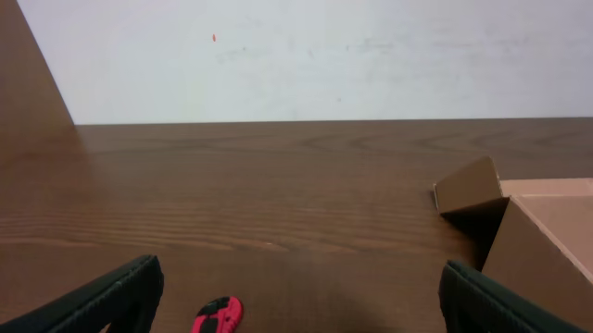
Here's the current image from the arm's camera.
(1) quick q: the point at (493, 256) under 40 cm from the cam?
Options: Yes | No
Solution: Yes
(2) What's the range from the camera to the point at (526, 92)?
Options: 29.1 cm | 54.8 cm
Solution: 54.8 cm
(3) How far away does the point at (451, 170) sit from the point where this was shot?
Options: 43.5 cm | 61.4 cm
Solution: 43.5 cm
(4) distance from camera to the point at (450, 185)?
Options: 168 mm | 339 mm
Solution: 339 mm
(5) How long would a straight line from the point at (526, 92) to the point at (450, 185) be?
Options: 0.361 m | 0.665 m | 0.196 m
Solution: 0.361 m
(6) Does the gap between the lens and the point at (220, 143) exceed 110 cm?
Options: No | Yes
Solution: No
